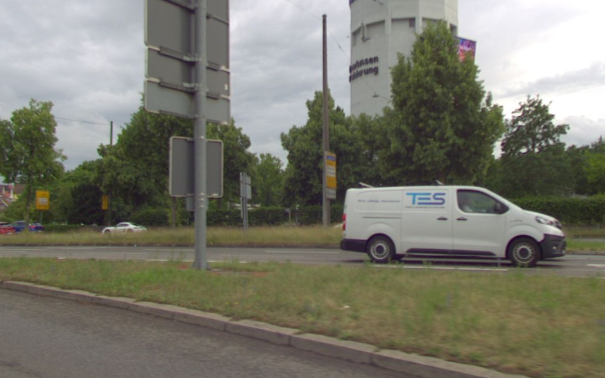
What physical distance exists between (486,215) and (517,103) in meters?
41.7

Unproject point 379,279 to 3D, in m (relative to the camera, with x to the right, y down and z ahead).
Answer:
(1.10, 1.26, 8.46)

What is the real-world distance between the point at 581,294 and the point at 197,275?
5.47 m

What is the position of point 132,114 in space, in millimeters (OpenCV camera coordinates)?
(-9527, -4041, 32767)

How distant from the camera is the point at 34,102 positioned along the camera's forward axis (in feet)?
118

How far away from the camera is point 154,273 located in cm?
948

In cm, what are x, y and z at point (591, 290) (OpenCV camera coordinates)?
(351, 120, 715)

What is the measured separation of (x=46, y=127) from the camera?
3532 centimetres

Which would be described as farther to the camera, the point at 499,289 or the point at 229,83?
the point at 229,83

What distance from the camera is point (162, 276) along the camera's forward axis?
30.6 ft

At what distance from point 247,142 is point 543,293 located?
50.6m

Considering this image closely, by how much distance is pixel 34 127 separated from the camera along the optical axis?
35152mm

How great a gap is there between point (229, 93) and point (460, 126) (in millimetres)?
17594

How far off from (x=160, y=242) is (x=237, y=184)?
2686 cm

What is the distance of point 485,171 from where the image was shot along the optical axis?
27.3 meters

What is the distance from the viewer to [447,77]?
26972mm

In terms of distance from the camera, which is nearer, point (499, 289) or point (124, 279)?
point (499, 289)

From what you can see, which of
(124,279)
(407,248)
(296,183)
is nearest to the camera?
(124,279)

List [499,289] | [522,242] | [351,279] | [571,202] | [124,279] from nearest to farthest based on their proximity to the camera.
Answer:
[499,289], [351,279], [124,279], [522,242], [571,202]

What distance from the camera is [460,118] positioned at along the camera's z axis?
26.7m

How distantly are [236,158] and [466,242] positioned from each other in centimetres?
4283

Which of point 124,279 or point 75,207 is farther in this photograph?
point 75,207

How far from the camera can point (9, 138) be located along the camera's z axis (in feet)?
116
